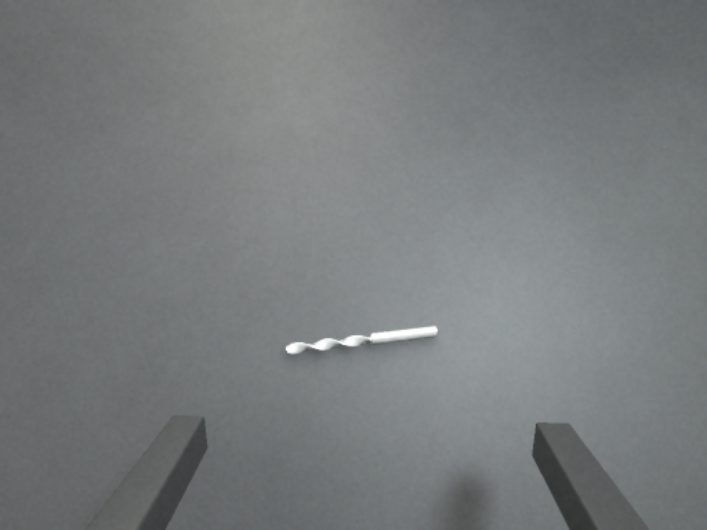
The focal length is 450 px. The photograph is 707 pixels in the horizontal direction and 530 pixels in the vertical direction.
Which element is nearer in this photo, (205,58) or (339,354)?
(339,354)

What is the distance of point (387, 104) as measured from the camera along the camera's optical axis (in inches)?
8.73

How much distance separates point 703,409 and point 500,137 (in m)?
0.14

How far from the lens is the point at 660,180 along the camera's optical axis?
0.21 m

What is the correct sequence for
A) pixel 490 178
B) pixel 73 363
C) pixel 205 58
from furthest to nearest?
pixel 205 58
pixel 490 178
pixel 73 363

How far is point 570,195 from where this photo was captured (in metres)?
0.20

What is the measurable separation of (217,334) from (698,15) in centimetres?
31.6

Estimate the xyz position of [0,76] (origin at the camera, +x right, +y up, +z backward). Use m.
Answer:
(-0.171, 0.091, -0.218)

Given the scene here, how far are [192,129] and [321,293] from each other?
0.10 metres

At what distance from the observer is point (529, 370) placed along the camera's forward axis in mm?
170

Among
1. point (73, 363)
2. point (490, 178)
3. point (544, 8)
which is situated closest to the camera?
point (73, 363)

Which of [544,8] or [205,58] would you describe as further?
[544,8]

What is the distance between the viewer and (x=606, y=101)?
229mm

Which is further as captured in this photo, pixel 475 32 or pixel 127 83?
pixel 475 32

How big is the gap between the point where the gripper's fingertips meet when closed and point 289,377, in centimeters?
4.7

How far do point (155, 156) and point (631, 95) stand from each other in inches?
9.34

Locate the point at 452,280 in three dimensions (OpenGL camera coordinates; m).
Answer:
(0.040, -0.006, -0.184)

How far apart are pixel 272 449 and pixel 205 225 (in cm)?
9.4

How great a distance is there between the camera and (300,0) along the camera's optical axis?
25.0 cm

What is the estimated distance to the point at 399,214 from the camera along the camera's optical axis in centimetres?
19.6

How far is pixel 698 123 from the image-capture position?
0.23 m

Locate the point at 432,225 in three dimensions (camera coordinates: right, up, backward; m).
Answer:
(0.034, 0.017, -0.194)

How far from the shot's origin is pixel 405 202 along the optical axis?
0.20 m

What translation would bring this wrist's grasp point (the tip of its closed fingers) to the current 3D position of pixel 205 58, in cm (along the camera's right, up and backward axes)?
(-7.9, 15.4, -10.1)

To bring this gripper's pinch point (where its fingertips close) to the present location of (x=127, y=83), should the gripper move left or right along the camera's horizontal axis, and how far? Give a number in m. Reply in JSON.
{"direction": "left", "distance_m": 0.114}

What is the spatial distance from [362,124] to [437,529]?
0.17m
